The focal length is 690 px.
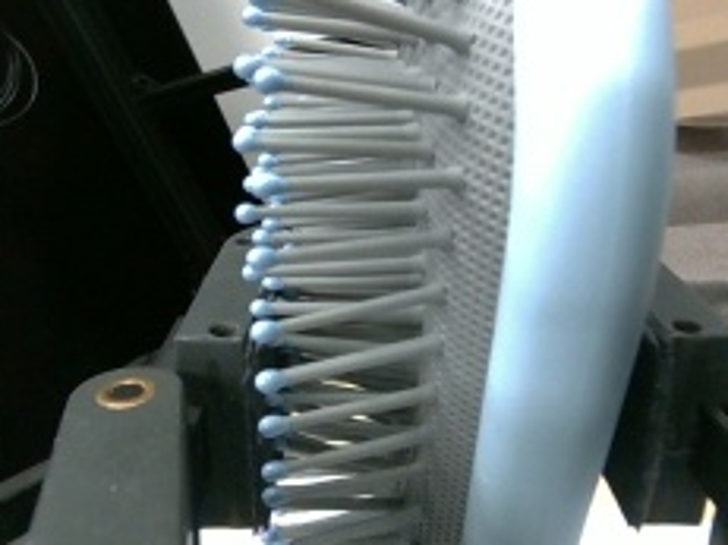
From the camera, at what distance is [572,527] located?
76 mm

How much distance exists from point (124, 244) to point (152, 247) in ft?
0.230

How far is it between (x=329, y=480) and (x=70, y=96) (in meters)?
1.471

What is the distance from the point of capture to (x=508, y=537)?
0.075 metres

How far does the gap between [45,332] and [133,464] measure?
1.479 meters

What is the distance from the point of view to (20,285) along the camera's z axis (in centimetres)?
135.1

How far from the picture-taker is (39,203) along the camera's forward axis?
1.360 meters

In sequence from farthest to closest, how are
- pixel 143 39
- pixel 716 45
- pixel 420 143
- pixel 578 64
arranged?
1. pixel 143 39
2. pixel 716 45
3. pixel 420 143
4. pixel 578 64

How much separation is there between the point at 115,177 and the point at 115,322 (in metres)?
0.319

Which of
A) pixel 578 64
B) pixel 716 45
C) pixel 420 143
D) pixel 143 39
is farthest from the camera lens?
pixel 143 39

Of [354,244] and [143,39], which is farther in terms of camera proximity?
[143,39]

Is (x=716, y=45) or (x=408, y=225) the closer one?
(x=408, y=225)

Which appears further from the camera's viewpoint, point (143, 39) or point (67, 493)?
point (143, 39)

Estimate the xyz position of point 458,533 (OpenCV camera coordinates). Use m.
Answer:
(0.011, 0.030, 0.079)

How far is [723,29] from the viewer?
43.97 inches

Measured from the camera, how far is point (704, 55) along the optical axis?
3.795 feet

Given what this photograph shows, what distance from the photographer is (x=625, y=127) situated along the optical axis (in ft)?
0.200

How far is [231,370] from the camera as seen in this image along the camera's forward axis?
0.269 ft

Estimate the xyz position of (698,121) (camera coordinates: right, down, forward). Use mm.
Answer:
(833, -378, 1679)

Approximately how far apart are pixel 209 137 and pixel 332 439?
4.558ft

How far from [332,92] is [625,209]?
0.122 ft

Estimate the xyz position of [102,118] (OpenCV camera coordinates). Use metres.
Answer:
(-0.547, -0.324, 1.415)

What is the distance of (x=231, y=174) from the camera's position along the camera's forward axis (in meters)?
1.454
